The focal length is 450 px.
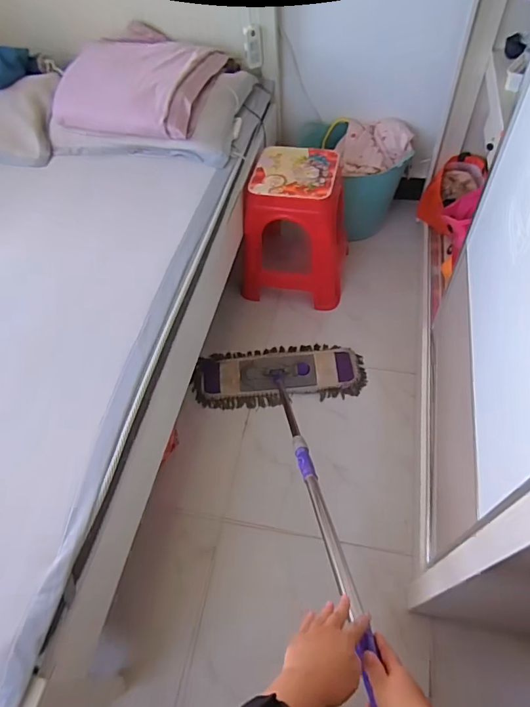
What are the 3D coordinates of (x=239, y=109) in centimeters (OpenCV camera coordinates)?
(-9.2, -86.3, 160.2)

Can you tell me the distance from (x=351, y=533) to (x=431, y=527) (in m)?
0.225

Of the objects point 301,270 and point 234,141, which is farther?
point 301,270

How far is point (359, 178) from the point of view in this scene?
178.9cm

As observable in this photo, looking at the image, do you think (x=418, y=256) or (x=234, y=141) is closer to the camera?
(x=234, y=141)

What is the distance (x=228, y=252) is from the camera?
1493 millimetres

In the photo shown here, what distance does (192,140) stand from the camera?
149.2cm

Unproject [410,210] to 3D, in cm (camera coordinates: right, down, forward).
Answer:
(63.3, -62.5, 197.0)

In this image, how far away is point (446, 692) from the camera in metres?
1.119

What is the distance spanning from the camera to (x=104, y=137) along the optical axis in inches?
62.17

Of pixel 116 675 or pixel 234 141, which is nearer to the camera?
pixel 116 675

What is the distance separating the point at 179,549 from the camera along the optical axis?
1.315m

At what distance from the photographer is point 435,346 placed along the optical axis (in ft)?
4.843

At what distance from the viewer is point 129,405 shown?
3.284 ft

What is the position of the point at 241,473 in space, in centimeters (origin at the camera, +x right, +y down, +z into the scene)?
(-7.7, 38.7, 145.4)

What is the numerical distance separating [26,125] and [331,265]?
3.975 feet

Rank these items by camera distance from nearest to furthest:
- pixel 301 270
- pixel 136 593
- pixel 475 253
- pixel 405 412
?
pixel 475 253, pixel 136 593, pixel 405 412, pixel 301 270

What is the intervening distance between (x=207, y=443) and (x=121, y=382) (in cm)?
54.2

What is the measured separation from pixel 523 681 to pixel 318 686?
1.054m

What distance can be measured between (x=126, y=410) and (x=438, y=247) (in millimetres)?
1368

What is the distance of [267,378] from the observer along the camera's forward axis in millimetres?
1582

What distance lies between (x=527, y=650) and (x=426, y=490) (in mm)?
446

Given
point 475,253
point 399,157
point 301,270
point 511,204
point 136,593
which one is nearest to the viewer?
point 511,204
